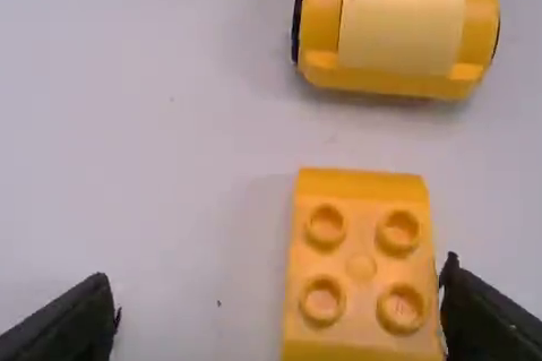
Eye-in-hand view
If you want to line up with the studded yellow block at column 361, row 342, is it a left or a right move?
Right.
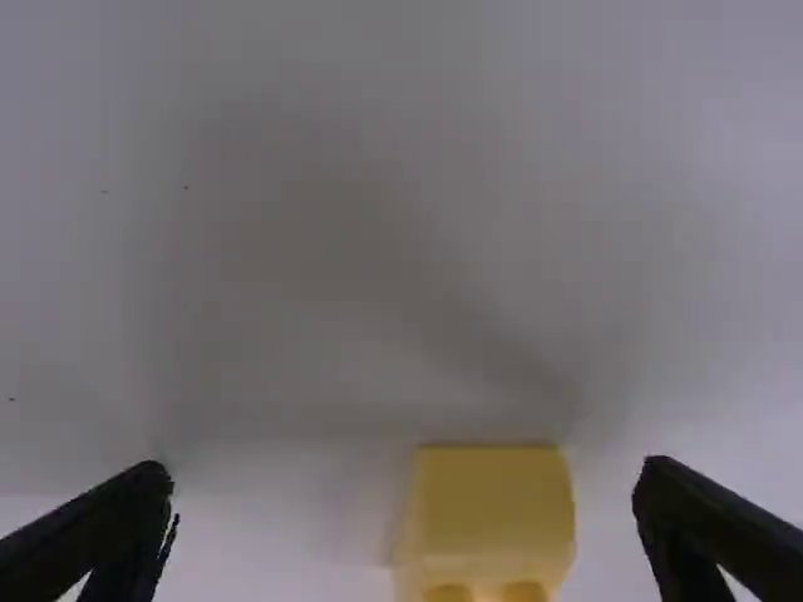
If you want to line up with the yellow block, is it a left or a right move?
Right.
